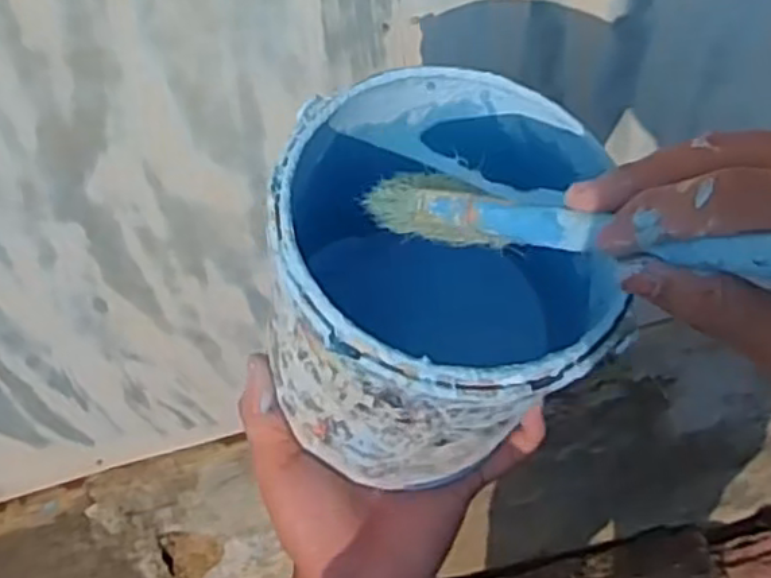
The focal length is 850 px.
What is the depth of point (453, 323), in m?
0.329
